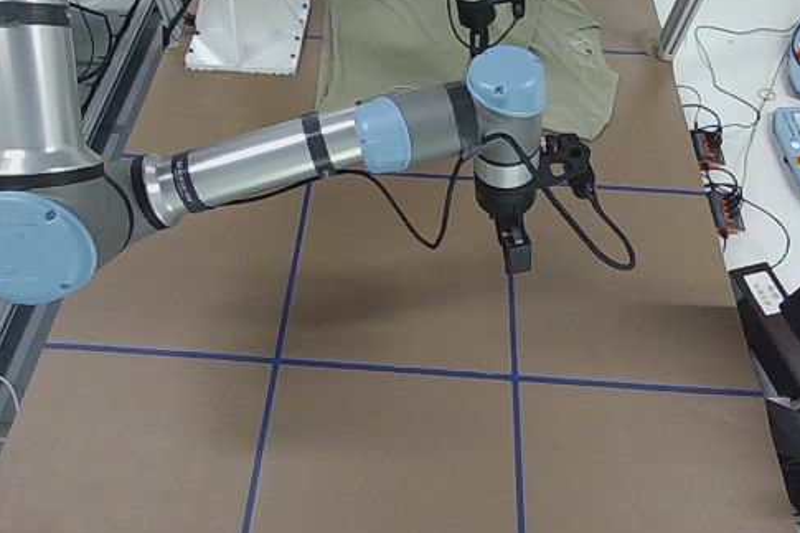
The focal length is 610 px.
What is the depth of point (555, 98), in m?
1.366
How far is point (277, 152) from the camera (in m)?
0.721
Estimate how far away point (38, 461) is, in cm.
93.5
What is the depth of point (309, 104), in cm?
136.7
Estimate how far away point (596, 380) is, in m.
1.008
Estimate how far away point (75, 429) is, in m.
0.961
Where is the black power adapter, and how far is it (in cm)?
(759, 291), 114.1 cm
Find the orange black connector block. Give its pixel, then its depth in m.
(706, 141), 1.380 m
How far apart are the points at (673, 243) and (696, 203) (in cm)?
11.7
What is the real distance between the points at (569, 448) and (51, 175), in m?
0.817
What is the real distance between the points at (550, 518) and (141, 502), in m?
0.604
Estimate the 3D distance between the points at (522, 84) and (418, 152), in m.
0.119
